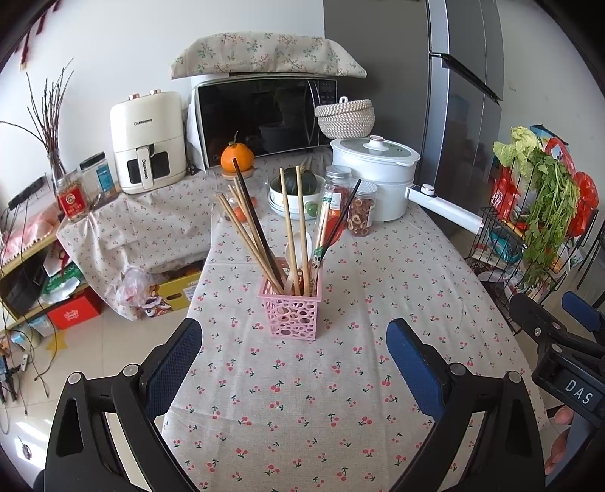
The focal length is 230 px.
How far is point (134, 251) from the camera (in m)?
0.599
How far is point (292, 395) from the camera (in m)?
0.266
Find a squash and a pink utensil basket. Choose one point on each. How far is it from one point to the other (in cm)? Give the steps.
Squash: at (236, 151), depth ≈ 49.9 cm
Pink utensil basket: at (290, 315), depth ≈ 30.3 cm
Gap in the image plane ≈ 35.3 cm
Depth gap = 49.9 − 30.3 = 19.6 cm
Straight-line distance = √(gap in the image plane² + depth gap²) = √(35.3² + 19.6²) = 40.4 cm
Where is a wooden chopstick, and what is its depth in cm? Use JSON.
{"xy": [259, 258], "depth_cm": 29.2}
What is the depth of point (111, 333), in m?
0.643
